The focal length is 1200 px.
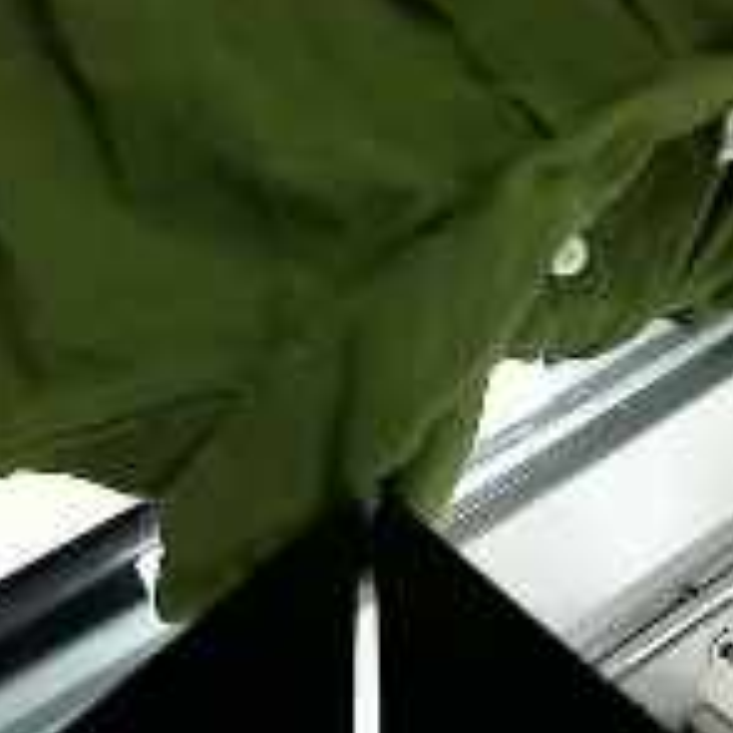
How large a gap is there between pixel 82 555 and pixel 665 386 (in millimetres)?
218

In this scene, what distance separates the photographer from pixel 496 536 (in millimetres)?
428

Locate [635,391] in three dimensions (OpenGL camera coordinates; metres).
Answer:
(0.098, -0.009, -0.440)

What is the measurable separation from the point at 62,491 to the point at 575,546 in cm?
19.1

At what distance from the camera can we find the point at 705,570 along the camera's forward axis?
1.545 feet

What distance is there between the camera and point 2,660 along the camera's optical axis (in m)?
0.363

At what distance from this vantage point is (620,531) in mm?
452

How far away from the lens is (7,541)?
0.357 meters

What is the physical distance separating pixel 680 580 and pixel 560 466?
0.078 meters

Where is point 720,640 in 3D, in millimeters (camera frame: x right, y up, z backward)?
(135, -105, -461)

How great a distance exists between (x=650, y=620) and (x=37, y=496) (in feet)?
0.780

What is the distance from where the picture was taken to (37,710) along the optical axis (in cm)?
36.8

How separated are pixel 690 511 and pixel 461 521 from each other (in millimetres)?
101

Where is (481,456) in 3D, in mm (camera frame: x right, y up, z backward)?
(40, -31, -421)

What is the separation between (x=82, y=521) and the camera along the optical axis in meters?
0.366

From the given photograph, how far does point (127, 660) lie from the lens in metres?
0.379

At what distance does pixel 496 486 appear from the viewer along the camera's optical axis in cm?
42.5
